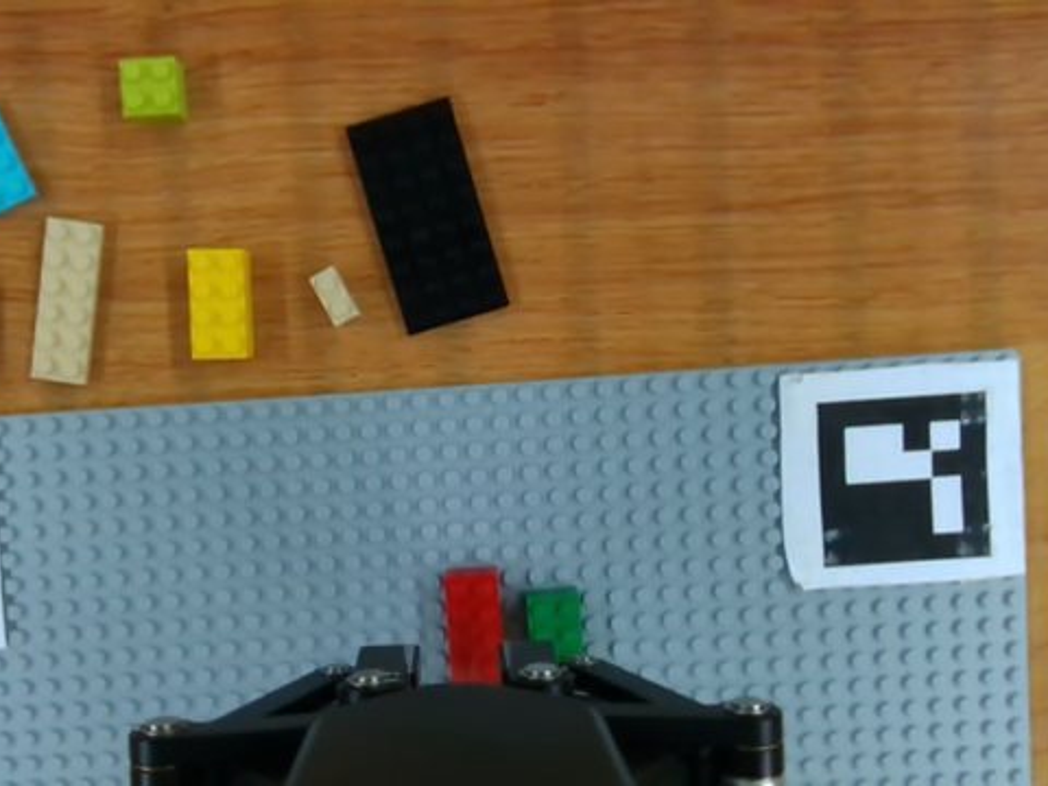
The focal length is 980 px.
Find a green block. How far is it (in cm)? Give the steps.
Pixel: (553, 603)
Opposite edges: (529, 627), (581, 622)
Span in the image = sqrt((581 - 529)^2 + (627 - 622)^2) = 52 px
Real span ≈ 1.6 cm
Distance from the camera = focal length * real span / span in the image = 980 * 1.6 / 52 = 30.2 cm
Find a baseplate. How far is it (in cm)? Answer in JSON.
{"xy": [239, 536], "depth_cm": 30.3}
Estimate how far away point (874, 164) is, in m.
0.294
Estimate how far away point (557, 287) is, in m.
0.298
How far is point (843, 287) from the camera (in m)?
0.297
